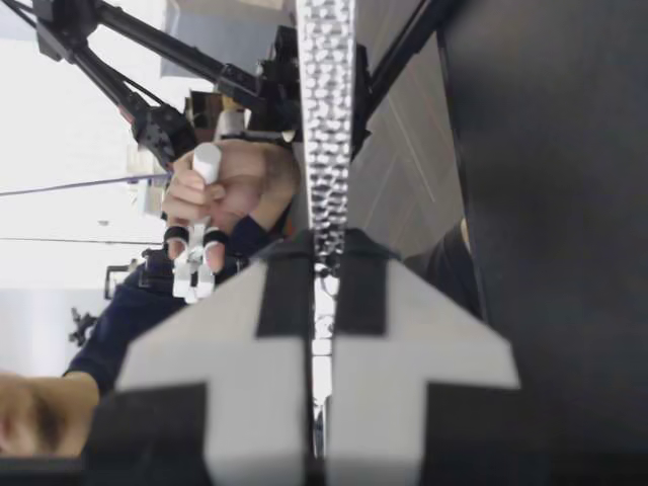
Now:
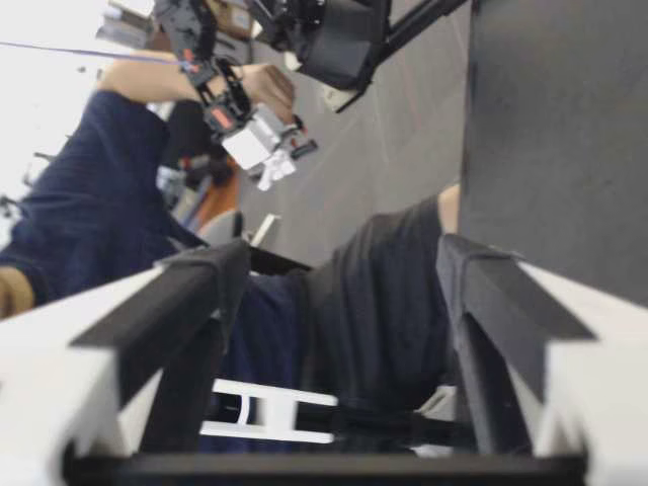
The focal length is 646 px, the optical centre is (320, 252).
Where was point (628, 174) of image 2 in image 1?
[616, 162]
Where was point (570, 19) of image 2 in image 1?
[525, 23]
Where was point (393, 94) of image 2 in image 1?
[423, 130]
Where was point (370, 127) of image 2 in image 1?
[409, 167]
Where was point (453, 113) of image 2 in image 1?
hidden
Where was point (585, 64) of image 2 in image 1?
[549, 63]
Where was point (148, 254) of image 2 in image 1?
hidden
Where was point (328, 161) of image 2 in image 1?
[379, 210]
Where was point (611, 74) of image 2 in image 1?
[574, 66]
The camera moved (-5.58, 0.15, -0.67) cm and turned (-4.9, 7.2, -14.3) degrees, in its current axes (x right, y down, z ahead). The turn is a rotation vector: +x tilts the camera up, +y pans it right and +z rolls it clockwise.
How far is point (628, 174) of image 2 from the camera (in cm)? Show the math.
Match in image 1: (616, 162)
Lens distortion: small
Without the rotation = (616, 162) rotated by (4.9, -7.2, 14.3) degrees = (545, 175)
Disparity in x = 545 - 628 = -83 px
Pixels from centre = 545 - 320 = 225 px
Depth = (focal length × move right - pixels from centre × move ahead) / disparity = (646 × (-5.58) - 225 × (-0.67)) / (-83) = (-3604.68 - (-150.75)) / (-83) = -3453.93 / (-83) = 41.6 cm
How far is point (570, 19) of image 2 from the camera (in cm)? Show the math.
Match in image 1: (525, 23)
Lens distortion: small
Without the rotation = (525, 23) rotated by (4.9, -7.2, 14.3) degrees = (500, 17)
Disparity in x = 500 - 570 = -70 px
Pixels from centre = 500 - 320 = 180 px
Depth = (focal length × move right - pixels from centre × move ahead) / disparity = (646 × (-5.58) - 180 × (-0.67)) / (-70) = (-3604.68 - (-120.6)) / (-70) = -3484.08 / (-70) = 49.8 cm
